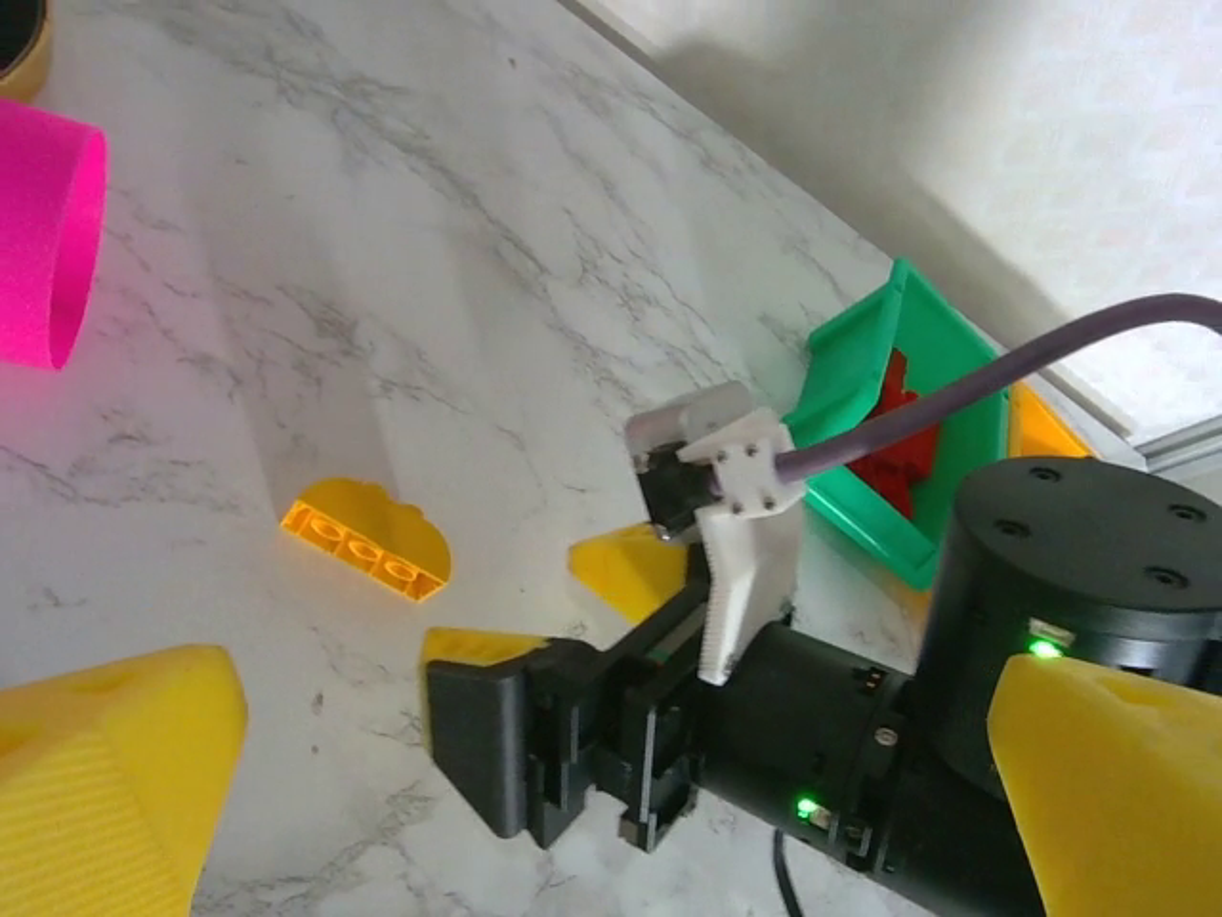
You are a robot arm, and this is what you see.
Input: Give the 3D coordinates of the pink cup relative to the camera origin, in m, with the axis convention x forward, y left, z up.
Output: (0.220, 0.165, 0.088)
